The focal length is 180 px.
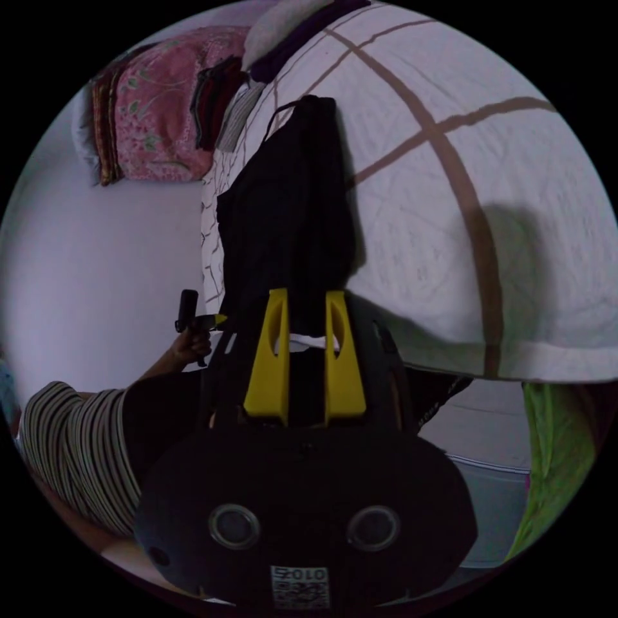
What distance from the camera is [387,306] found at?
0.557 feet

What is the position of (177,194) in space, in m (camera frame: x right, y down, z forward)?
(-1.152, -1.066, 1.139)

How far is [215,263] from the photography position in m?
1.026

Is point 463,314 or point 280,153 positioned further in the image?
point 280,153

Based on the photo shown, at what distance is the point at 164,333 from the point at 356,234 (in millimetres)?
1483

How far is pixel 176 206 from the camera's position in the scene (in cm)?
115.0

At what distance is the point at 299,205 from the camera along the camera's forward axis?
0.199 metres

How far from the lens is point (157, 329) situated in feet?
3.541

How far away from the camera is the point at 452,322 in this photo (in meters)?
0.122

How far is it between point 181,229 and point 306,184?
1559mm

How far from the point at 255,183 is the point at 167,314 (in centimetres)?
132.7

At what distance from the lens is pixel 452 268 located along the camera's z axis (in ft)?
0.359

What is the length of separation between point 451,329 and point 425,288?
0.045 metres

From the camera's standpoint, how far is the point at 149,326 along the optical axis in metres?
1.038

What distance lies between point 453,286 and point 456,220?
0.051 meters

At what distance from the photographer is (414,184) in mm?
115

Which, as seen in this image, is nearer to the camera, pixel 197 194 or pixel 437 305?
pixel 437 305

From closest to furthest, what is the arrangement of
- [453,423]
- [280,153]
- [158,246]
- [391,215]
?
[391,215], [280,153], [453,423], [158,246]

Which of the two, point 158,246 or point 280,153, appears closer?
point 280,153

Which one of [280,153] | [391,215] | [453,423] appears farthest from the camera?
[453,423]

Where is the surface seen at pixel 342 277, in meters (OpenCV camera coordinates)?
(0.041, -0.043, 0.207)

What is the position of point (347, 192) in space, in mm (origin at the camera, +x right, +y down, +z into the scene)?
(48, -144, 183)

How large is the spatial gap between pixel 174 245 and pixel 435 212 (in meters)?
1.656
